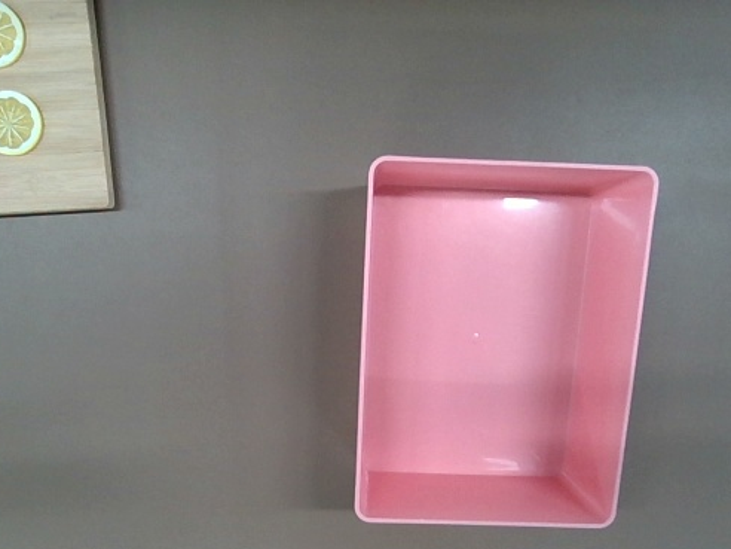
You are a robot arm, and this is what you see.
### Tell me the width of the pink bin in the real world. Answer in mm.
about 254 mm

